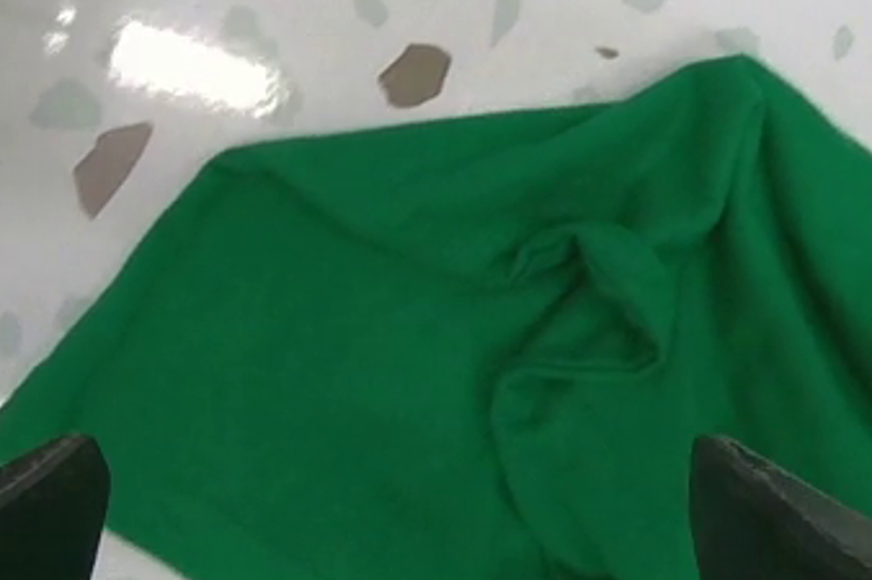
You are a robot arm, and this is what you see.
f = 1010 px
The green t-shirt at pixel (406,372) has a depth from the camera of 25.9 centimetres.
